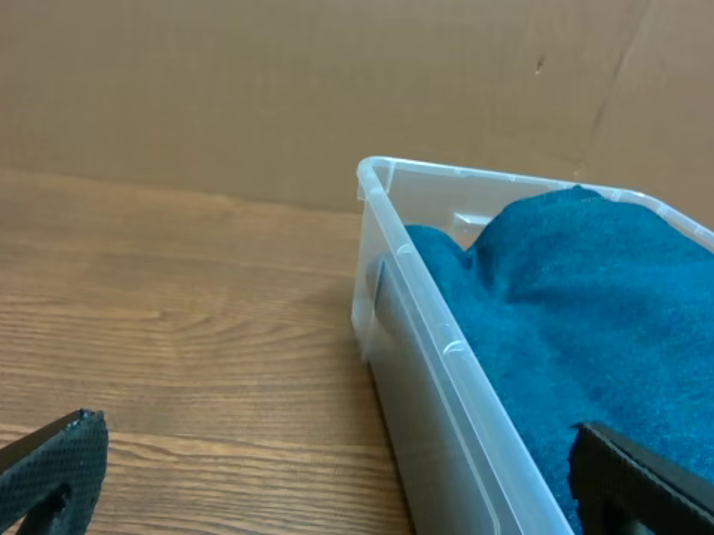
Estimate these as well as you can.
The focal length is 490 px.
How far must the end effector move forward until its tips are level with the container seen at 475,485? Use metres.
0.048 m.
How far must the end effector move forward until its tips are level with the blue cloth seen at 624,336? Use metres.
0.135 m.
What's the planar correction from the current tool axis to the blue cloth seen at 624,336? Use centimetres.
14.7 cm right, then 6.7 cm down.
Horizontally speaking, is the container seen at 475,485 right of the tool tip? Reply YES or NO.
YES.
